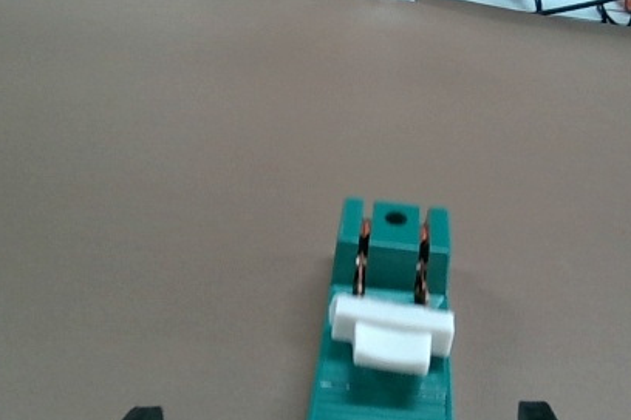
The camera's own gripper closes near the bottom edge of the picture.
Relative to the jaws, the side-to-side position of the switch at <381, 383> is 1 cm to the right.
